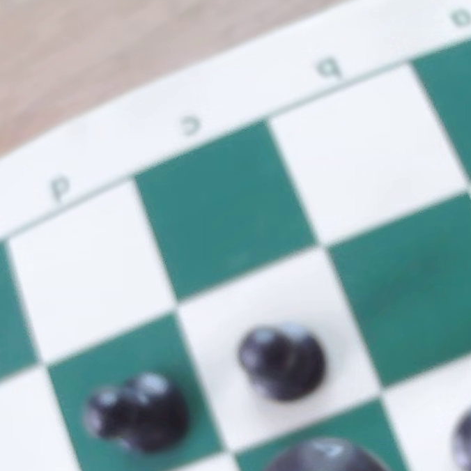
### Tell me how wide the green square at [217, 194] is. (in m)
It measures about 0.035 metres.

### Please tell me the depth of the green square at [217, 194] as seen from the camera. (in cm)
Around 20.7 centimetres.

